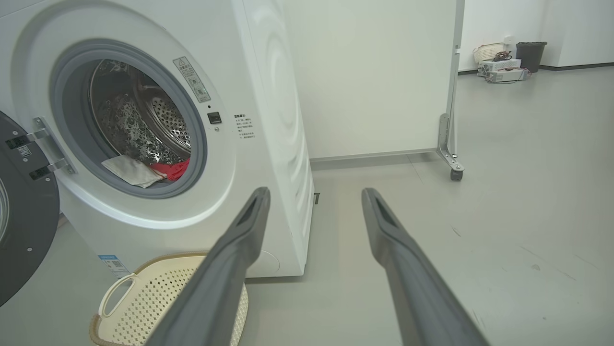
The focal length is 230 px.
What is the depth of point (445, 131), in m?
0.978
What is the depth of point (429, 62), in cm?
85.8
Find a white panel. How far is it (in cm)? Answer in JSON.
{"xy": [373, 71], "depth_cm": 89.1}
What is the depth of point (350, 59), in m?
0.877
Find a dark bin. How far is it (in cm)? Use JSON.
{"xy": [531, 55], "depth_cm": 222.2}
